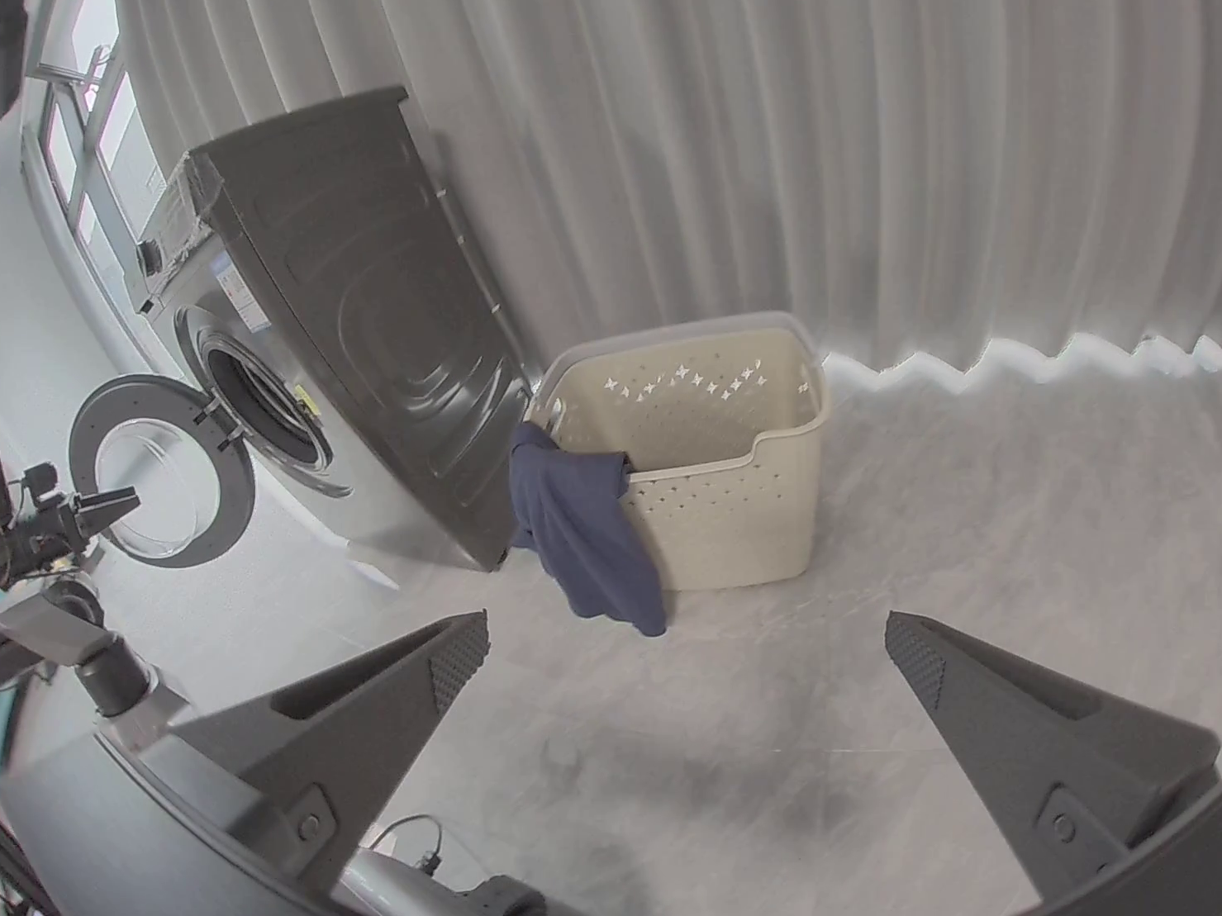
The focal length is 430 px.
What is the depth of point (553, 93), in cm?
67.7
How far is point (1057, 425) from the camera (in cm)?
71.6
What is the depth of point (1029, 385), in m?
0.82
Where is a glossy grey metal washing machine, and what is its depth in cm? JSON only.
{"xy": [320, 303], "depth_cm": 46.3}
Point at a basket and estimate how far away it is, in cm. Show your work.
Pixel: (715, 409)
Endpoints: (663, 329), (711, 588)
Size in pixels = sqrt((711 - 663)^2 + (588 - 329)^2) = 263 px
Real size: about 41.1 cm
Depth = focal length * real size / size in pixels = 430 * 41.1 / 263 = 67.2 cm
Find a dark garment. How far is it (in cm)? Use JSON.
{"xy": [572, 523], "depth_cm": 47.4}
